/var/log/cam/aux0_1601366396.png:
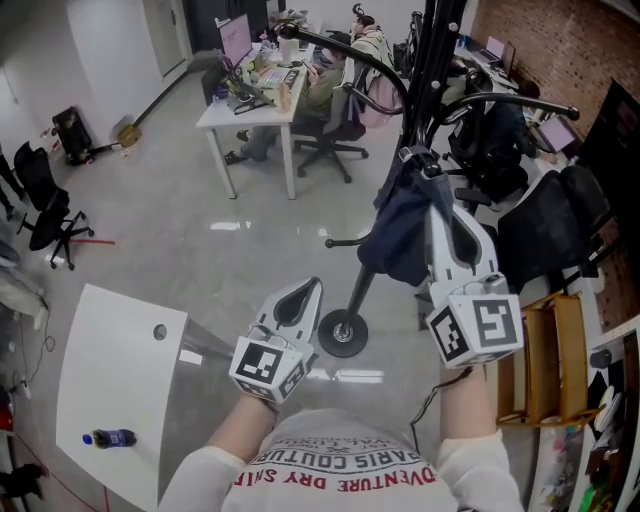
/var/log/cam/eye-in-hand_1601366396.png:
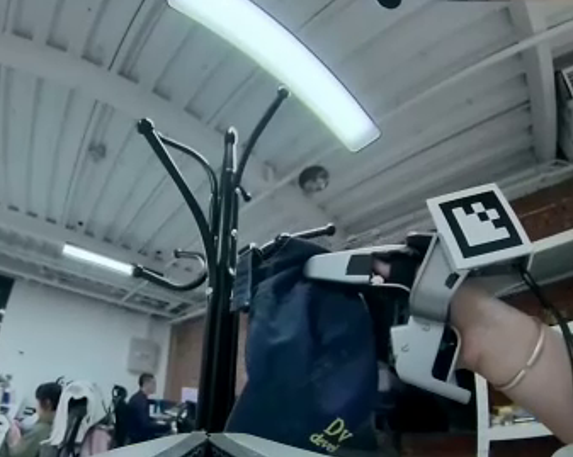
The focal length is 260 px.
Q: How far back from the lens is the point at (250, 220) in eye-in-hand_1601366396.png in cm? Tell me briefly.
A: About 277 cm from the camera.
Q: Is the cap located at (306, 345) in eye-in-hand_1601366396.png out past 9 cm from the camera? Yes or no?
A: Yes
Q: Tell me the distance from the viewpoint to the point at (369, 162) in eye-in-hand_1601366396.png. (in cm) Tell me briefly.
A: Depth: 226 cm.
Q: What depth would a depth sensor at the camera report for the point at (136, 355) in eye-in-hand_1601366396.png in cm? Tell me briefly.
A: Depth: 347 cm.
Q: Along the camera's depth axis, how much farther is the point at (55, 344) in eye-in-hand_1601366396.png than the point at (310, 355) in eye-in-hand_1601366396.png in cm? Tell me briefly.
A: By about 230 cm.
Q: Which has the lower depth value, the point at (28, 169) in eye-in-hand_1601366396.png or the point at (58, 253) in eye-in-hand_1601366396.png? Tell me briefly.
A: The point at (28, 169) in eye-in-hand_1601366396.png, it seems.
